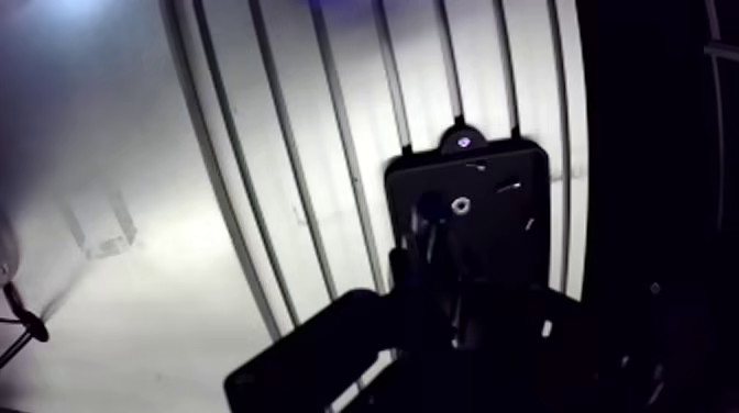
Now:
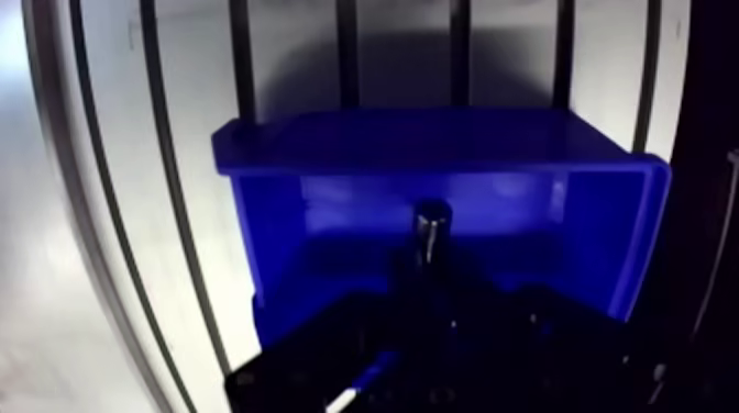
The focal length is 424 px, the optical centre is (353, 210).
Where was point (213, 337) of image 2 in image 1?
[271, 84]
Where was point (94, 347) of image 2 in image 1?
[162, 137]
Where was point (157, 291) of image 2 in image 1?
[226, 50]
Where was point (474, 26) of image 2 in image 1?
out of view
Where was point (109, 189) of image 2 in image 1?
out of view
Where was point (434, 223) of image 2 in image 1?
moved
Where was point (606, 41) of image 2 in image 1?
out of view
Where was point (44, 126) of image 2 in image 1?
out of view
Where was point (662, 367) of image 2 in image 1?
on the gripper
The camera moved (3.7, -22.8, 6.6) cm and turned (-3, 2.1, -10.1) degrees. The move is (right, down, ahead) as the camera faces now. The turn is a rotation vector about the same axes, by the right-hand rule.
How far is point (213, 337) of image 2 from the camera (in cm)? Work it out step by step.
Same point in image 1: (271, 84)
Lens distortion: too large to triangulate
Depth by eye ~ 27.5 cm
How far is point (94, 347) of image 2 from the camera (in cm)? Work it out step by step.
Same point in image 1: (162, 137)
Lens distortion: too large to triangulate
Depth by eye ~ 28.2 cm
